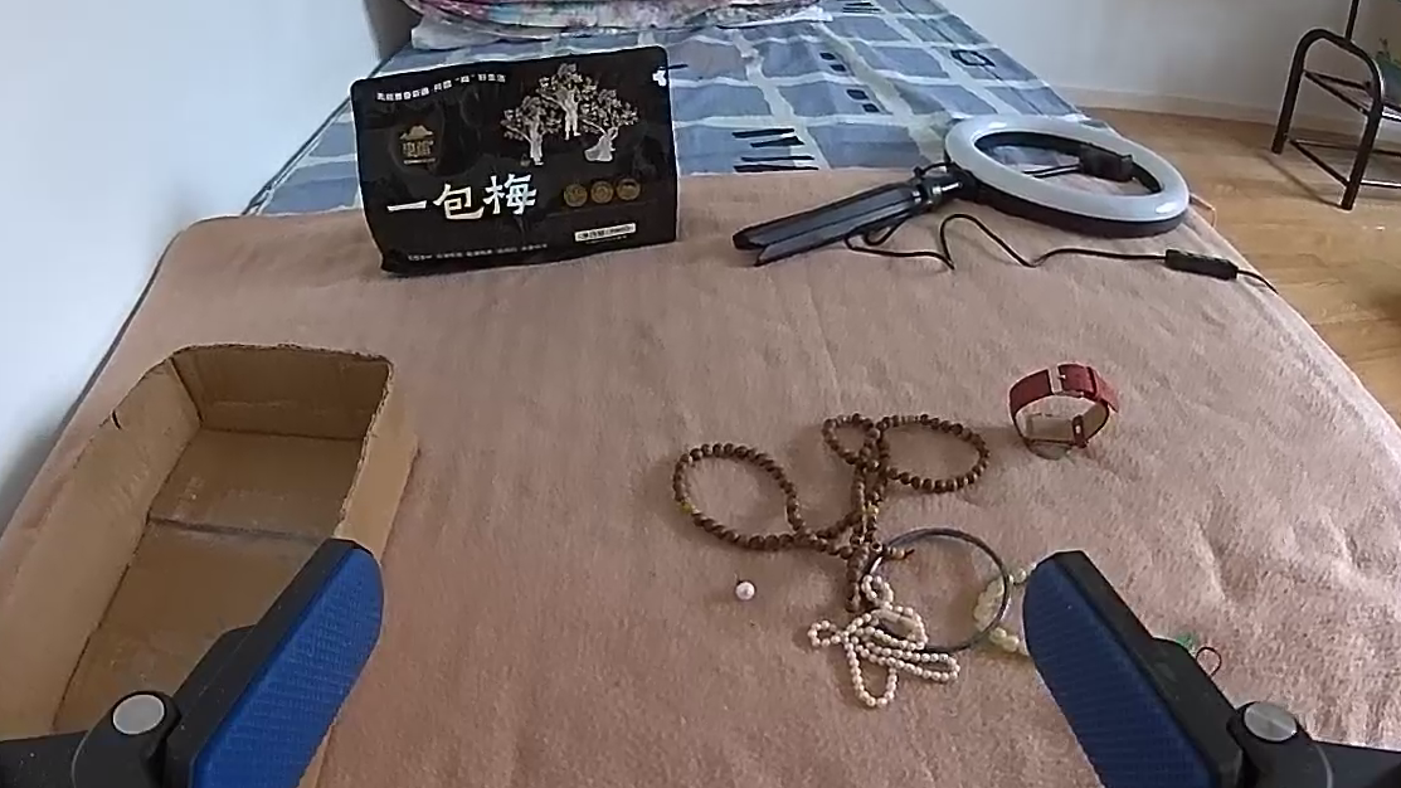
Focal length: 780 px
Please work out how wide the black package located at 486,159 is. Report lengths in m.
About 0.149 meters.
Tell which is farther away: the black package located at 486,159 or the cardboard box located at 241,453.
It would be the black package.
